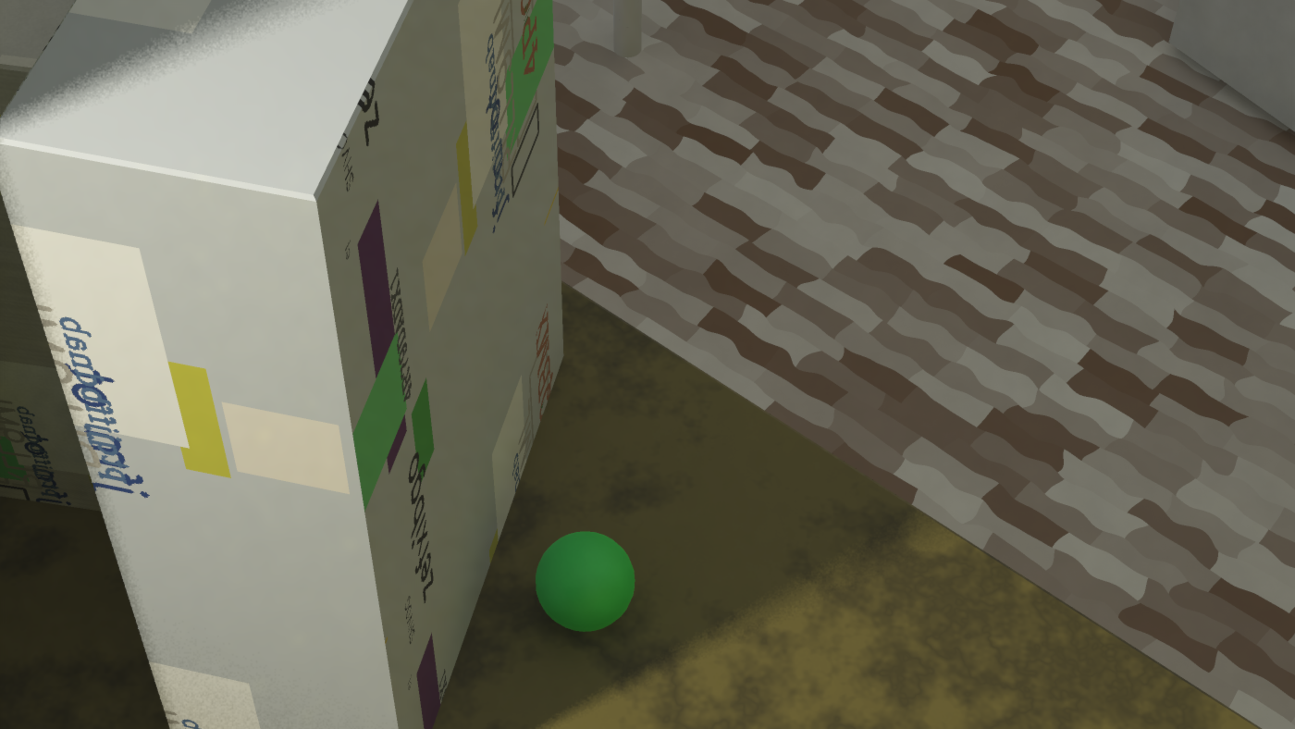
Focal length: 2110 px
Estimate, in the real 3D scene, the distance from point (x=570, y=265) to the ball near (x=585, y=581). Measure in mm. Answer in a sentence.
Measured point to point, point (x=570, y=265) and the ball near (x=585, y=581) are 1360 mm apart.

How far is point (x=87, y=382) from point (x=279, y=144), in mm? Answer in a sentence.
From point (x=87, y=382) to point (x=279, y=144) it is 85 mm.

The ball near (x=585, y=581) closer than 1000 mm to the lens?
Yes.

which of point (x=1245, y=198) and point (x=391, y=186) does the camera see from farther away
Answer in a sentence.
In terms of distance to the camera, between point (x=1245, y=198) and point (x=391, y=186) the larger belongs to point (x=1245, y=198).

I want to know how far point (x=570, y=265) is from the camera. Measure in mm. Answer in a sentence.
Seen from the camera, point (x=570, y=265) lies at a depth of 1919 mm.

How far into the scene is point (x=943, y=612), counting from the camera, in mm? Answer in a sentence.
By my estimate, point (x=943, y=612) is 593 mm from the camera.

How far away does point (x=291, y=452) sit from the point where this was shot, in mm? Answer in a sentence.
Point (x=291, y=452) lies at roughly 447 mm from the camera.

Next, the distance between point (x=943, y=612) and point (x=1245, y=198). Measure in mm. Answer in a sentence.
Taking depth into account, point (x=943, y=612) and point (x=1245, y=198) are 1487 mm apart.

